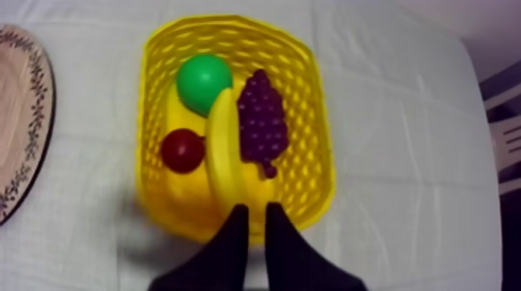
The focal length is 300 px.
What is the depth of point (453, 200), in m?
0.452
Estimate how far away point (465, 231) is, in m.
0.447
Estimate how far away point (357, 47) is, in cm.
46.6
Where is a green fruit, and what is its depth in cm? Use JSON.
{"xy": [205, 77], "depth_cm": 30.5}
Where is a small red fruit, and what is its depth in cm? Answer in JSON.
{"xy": [181, 145], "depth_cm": 29.4}
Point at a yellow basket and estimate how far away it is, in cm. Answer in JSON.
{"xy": [253, 46], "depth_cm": 32.6}
